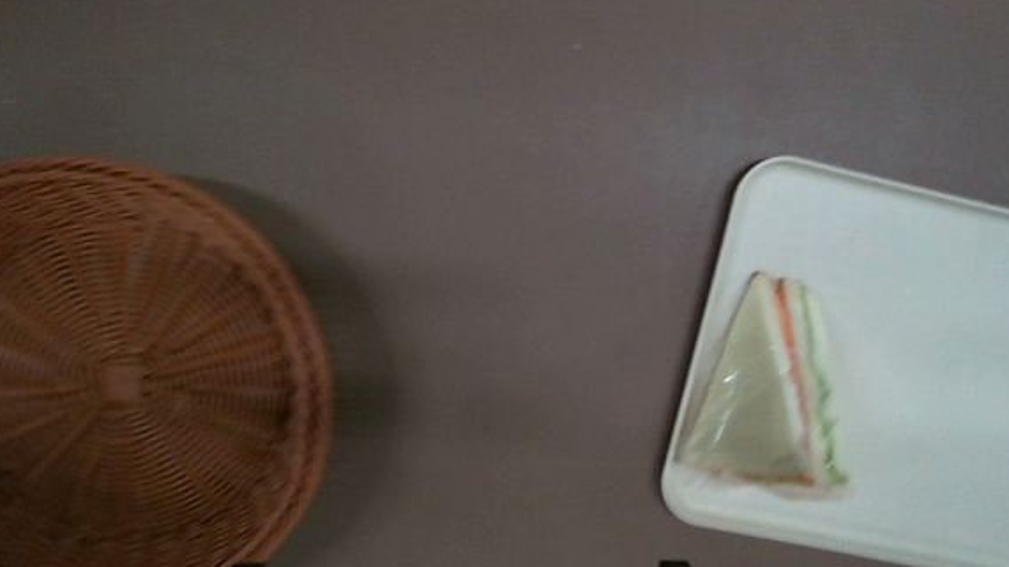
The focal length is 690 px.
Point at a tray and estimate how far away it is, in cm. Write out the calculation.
Position in the image: (978, 373)
Edges: (885, 560), (954, 199)
Size in pixels = √((954 - 885)² + (560 - 199)²) = 368 px
Actual size ≈ 26.5 cm
Depth = focal length × actual size / size in pixels = 690 × 26.5 / 368 = 49.7 cm
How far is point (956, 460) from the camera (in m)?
0.496
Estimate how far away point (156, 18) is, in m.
0.442
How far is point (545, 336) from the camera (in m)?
0.474
